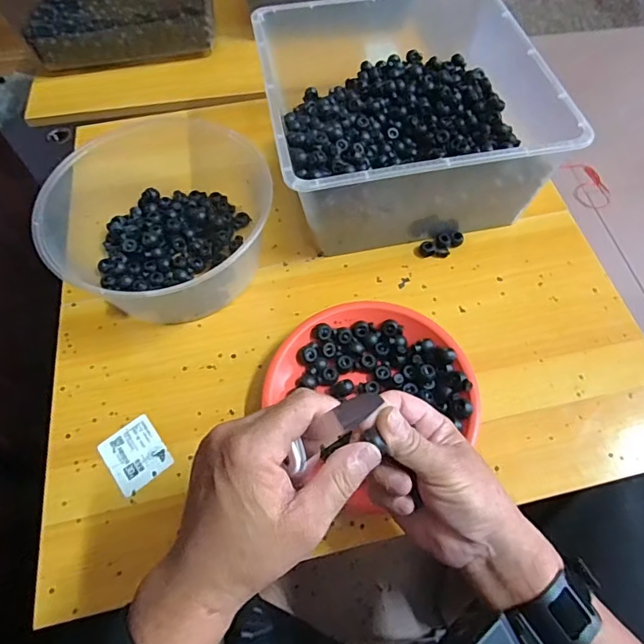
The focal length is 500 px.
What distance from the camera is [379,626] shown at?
82.7 cm

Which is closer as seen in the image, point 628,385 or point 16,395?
point 628,385

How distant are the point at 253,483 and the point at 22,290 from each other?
514 millimetres

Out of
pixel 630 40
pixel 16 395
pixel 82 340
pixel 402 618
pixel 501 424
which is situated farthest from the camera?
pixel 630 40

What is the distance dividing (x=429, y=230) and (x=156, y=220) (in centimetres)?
31.7

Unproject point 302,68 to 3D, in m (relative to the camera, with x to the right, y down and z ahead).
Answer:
(-0.026, -0.337, 0.638)

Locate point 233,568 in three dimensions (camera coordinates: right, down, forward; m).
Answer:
(-0.047, 0.131, 0.277)

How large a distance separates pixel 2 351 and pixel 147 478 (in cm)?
27.6

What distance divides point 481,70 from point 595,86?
0.956 m

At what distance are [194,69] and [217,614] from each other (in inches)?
27.61

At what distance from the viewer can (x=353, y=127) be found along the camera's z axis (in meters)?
0.574

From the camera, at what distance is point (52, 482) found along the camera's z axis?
0.470m

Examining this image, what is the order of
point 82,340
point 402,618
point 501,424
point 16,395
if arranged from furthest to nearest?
point 402,618 > point 16,395 > point 82,340 > point 501,424

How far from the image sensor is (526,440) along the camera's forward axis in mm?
469

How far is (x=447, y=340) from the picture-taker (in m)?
0.484

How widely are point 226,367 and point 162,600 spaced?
253 mm

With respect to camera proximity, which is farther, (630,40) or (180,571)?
(630,40)

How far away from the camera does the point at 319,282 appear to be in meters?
0.554

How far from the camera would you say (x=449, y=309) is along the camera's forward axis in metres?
0.532

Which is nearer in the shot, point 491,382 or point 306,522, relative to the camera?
point 306,522

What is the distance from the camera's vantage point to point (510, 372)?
496 mm

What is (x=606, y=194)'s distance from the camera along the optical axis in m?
1.178

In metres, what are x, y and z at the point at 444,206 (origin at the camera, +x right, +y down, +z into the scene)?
(0.131, -0.125, 0.518)
